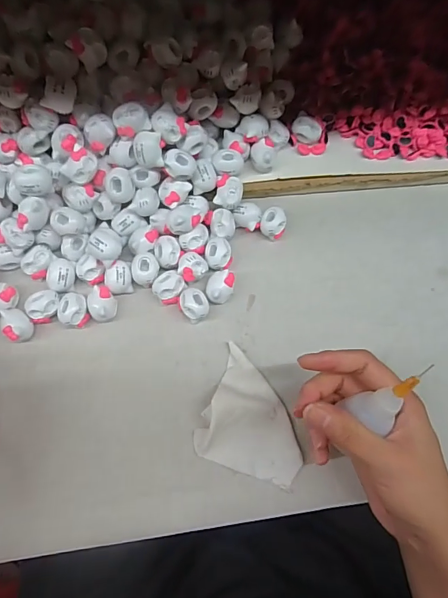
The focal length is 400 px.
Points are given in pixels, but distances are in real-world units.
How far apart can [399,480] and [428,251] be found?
7.81 inches

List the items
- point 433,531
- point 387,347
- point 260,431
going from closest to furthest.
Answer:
point 433,531 < point 260,431 < point 387,347

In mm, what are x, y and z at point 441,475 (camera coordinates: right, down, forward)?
(126, 102, 238)

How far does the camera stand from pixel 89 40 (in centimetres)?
27.6

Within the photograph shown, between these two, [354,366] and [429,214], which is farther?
[429,214]

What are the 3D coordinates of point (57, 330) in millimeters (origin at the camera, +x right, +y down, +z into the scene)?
(-129, 24, 311)

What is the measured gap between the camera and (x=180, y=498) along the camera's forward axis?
27.7 centimetres

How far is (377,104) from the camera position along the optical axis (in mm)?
352

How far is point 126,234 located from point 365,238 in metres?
0.204

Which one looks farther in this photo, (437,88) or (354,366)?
(437,88)

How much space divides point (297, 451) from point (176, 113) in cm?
26.4

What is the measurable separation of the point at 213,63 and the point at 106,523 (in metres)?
0.338

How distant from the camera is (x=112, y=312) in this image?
0.999 feet

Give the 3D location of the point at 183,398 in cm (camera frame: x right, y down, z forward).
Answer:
(-3.1, 7.4, 30.1)

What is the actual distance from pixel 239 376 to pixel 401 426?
0.368 feet

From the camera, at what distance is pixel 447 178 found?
0.356 m

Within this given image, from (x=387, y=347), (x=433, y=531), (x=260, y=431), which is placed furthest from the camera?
(x=387, y=347)

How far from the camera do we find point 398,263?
0.341m

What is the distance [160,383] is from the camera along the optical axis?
1.002 feet

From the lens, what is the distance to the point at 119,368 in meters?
0.307

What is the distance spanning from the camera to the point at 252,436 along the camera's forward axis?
0.959ft

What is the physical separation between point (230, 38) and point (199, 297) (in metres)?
0.206

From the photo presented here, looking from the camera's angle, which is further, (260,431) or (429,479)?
(260,431)
